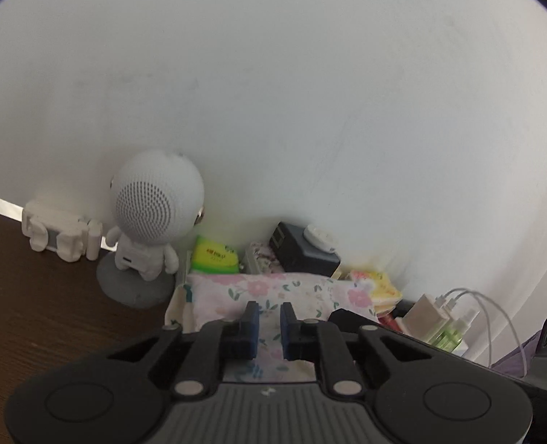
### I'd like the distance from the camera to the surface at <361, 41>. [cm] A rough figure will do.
20cm

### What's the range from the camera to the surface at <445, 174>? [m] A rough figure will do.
0.30m

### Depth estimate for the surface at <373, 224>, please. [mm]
308mm

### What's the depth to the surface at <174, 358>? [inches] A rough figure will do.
3in

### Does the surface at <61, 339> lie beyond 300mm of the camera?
no

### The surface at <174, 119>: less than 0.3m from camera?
yes

